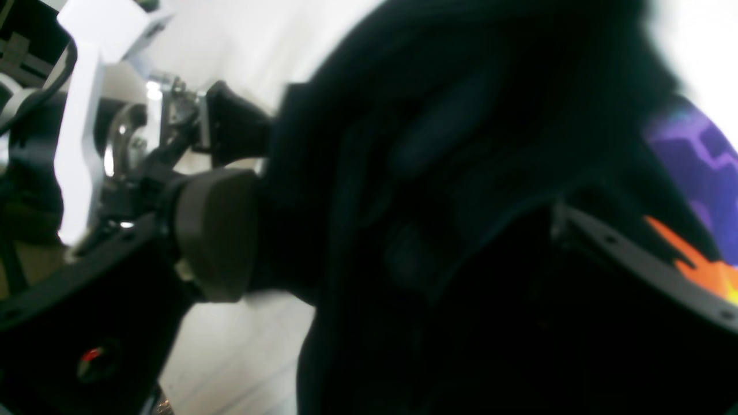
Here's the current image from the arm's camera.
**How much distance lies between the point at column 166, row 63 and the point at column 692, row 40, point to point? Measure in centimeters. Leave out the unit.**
47.7

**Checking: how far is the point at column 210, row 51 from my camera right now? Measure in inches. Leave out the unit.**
13.6

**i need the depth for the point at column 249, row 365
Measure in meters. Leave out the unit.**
0.237

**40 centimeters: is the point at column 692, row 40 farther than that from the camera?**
No.

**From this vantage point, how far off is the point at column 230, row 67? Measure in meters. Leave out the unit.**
0.325

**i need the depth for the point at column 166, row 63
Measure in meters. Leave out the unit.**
0.378

